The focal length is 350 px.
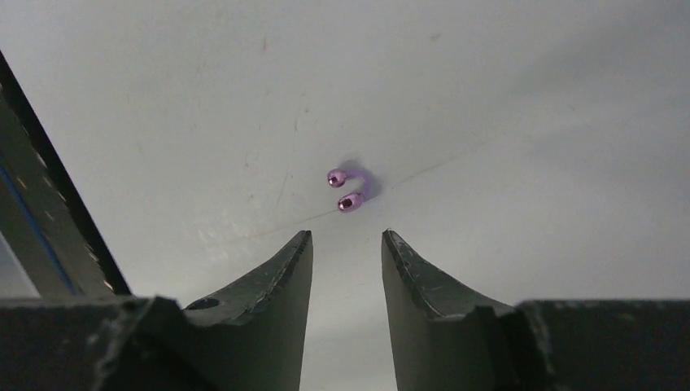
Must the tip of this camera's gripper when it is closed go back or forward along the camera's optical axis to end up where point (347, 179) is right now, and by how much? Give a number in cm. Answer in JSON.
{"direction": "forward", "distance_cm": 8.9}

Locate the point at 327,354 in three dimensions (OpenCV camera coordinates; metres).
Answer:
(-0.017, 0.134, 0.297)

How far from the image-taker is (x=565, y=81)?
182 millimetres

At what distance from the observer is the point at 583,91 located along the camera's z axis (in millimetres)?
180

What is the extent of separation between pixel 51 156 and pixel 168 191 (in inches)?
5.35

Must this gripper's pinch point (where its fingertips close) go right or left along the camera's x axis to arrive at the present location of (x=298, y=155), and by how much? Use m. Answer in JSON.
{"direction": "left", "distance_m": 0.034}

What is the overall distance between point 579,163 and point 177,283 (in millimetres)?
333

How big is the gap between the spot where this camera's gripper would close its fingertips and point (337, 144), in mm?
98

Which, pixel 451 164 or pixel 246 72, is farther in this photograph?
pixel 246 72

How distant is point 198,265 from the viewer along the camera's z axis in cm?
31.1

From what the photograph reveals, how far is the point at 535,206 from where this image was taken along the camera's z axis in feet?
0.676

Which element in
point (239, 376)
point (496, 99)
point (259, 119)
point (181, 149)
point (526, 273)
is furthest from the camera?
point (181, 149)

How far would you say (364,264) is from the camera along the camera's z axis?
0.839 ft

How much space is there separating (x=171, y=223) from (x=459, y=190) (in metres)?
0.241

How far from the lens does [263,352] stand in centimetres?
6.5

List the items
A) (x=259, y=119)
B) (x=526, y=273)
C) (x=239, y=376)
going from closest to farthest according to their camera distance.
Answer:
(x=239, y=376), (x=526, y=273), (x=259, y=119)

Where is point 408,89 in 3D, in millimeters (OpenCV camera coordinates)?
(36, -64, 207)

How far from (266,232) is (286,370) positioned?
194 millimetres

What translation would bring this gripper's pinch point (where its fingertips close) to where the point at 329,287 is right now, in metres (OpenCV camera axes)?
(-0.013, 0.054, 0.123)

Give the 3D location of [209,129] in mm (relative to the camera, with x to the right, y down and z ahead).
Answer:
(-103, -50, 260)

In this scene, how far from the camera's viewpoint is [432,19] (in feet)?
0.629

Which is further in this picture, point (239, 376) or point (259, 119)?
point (259, 119)

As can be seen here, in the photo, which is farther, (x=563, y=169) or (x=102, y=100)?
(x=102, y=100)

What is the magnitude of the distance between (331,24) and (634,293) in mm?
240

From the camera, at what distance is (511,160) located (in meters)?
0.202

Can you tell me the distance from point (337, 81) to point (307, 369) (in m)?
0.245

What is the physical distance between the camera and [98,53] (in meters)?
0.270
